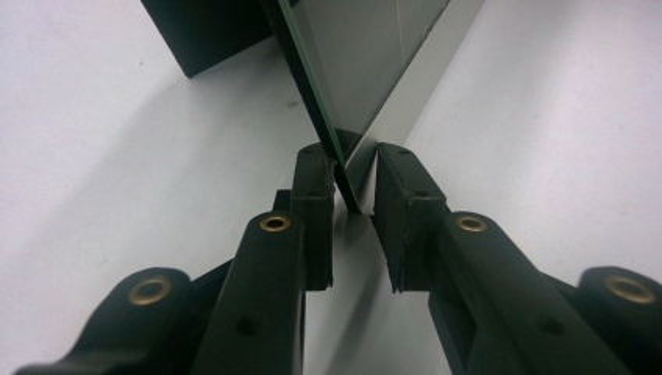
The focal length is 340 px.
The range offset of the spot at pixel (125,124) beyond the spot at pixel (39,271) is 2.4cm.
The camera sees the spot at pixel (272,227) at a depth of 7.2cm.
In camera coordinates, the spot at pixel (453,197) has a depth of 11.5cm.
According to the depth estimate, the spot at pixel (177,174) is 12.4cm from the camera.
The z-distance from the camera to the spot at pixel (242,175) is 12.2cm.
